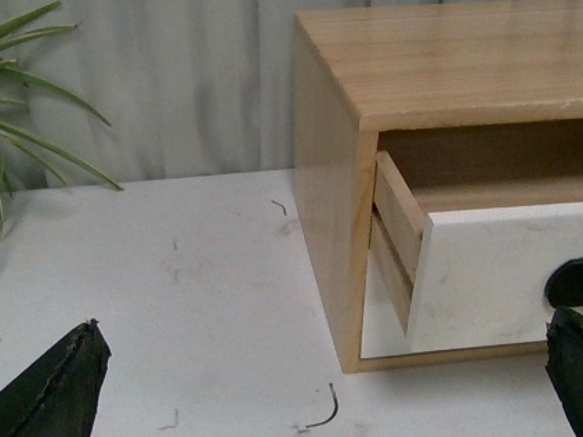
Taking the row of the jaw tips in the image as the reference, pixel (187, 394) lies below it.
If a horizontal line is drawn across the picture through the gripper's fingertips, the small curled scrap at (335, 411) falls below it.
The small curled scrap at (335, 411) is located 0.312 m from the end effector's fingertips.
